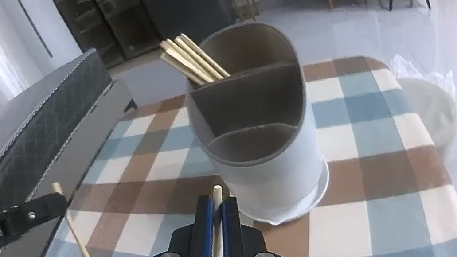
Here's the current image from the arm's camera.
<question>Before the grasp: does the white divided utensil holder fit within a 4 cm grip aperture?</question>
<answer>No.</answer>
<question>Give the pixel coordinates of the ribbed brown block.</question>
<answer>I don't see the ribbed brown block anywhere in the frame.</answer>
